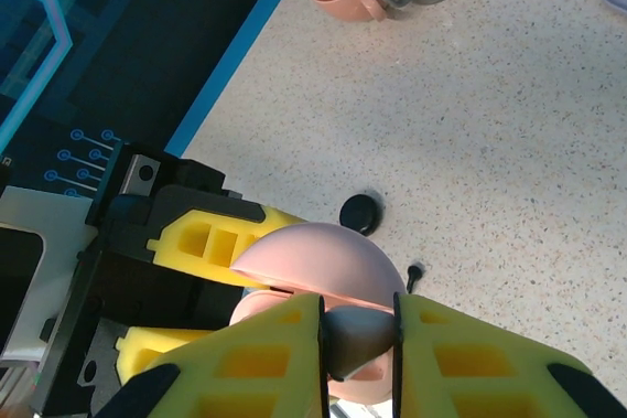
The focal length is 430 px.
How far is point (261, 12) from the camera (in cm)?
76.2
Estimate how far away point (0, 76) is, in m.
0.575
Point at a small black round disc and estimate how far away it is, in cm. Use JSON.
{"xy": [360, 213], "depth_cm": 47.4}
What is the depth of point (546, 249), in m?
0.382
